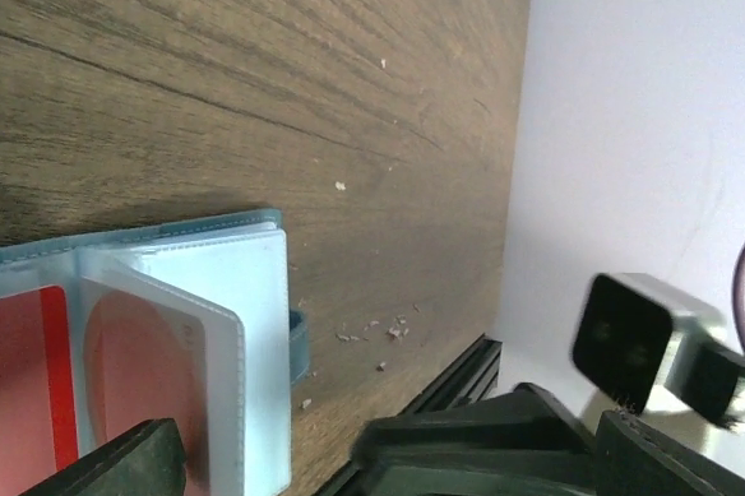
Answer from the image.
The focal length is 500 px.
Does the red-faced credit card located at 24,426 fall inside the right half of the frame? no
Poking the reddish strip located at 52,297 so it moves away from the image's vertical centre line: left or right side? right
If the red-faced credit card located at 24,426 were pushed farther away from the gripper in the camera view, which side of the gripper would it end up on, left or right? left
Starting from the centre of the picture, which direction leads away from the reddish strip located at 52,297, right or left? right
